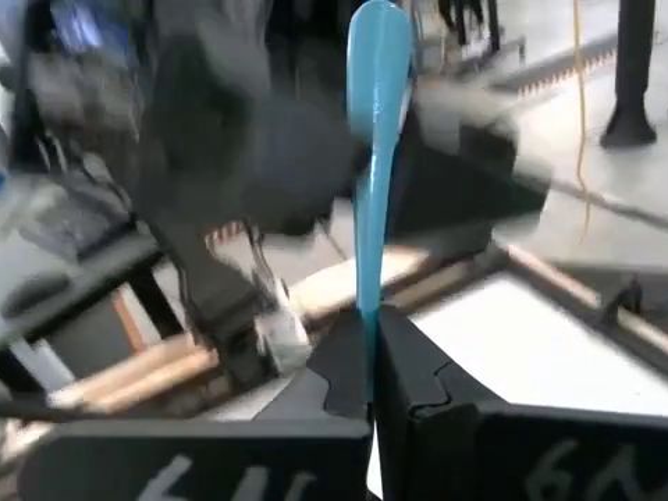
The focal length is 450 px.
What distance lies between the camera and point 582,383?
1.528ft

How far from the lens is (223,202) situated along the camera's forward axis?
0.137 metres

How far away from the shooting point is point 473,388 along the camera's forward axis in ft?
0.222

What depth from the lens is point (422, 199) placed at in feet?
0.524

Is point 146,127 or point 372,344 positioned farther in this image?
point 146,127

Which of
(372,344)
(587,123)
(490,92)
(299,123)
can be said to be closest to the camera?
(372,344)

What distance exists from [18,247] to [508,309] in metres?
1.084

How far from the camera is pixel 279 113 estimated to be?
0.122 m

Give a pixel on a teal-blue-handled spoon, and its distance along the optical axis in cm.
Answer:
(375, 125), 10.0 cm

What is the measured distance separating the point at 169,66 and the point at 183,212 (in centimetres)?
4.4

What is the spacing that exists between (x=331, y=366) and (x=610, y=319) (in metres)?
0.528

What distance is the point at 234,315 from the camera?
50.5 cm

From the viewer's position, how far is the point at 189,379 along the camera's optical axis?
1.960 feet

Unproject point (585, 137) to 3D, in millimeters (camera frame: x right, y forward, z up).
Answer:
(1500, 2778, 679)

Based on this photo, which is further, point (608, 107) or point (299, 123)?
point (608, 107)

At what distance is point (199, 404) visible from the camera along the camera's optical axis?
0.558 meters

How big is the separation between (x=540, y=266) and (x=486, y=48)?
175.37 inches

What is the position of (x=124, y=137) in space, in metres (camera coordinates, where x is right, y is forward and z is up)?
(-0.068, 0.142, 0.037)
